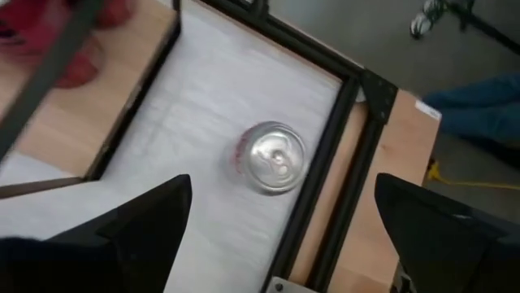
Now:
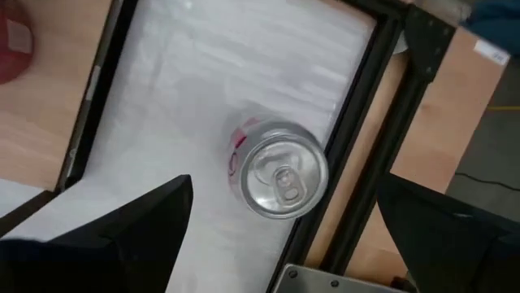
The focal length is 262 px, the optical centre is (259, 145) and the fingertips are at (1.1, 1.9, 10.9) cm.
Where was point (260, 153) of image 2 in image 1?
[261, 138]
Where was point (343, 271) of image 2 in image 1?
[325, 290]
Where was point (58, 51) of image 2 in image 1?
[116, 72]
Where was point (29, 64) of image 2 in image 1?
[93, 78]
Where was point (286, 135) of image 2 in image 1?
[279, 128]
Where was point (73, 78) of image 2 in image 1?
[121, 90]
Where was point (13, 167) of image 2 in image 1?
[55, 154]
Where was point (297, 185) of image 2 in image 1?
[287, 165]
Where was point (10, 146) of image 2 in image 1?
[58, 135]
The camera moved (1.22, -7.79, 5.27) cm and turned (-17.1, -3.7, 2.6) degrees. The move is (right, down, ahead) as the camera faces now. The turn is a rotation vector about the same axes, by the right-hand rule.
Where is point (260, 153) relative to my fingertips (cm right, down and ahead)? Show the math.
Match in image 1: (261, 138)
Lens distortion: small
With the camera's turn undone = (261, 138) rotated by (17.1, 3.7, -2.6) degrees = (276, 56)
Shift in y = 56 − 153 = -97 px
Pixels from centre = 56 − 145 = -89 px
Depth = (focal length × move down − pixels from centre × move ahead) / shift = (262 × (-7.79) − (-89) × 5.27) / (-97) = (-2040.98 − (-469.03)) / (-97) = -1571.95 / (-97) = 16.2 cm
Right of the camera = (x − centre x) × depth / focal length = (260 − 259) × 16.2 / 262 = 0.1 cm
Down from the camera = (y − centre y) × depth / focal length = (153 − 145) × 16.2 / 262 = 0.5 cm
Offset = (right, down, depth) − fingertips = (0.1, 0.5, 16.2) − (1.1, 1.9, 10.9) = (-1.0, -1.4, 5.3) cm
Between the fingers? no
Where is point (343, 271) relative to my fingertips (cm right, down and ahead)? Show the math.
Match in image 1: (325, 290)
Lens distortion: small
With the camera's turn undone = (325, 290) rotated by (17.1, 3.7, -2.6) degrees = (340, 199)
Shift in y = 199 − 271 = -72 px
Pixels from centre = 199 − 145 = 54 px
Depth = (focal length × move down − pixels from centre × move ahead) / shift = (262 × (-7.79) − 54 × 5.27) / (-72) = (-2040.98 − 284.58) / (-72) = -2325.56 / (-72) = 32.3 cm
Right of the camera = (x − centre x) × depth / focal length = (343 − 259) × 32.3 / 262 = 10.4 cm
Down from the camera = (y − centre y) × depth / focal length = (271 − 145) × 32.3 / 262 = 15.5 cm
Offset = (right, down, depth) − fingertips = (10.4, 15.5, 32.3) − (1.1, 1.9, 10.9) = (9.3, 13.6, 21.4) cm
Between the fingers? no
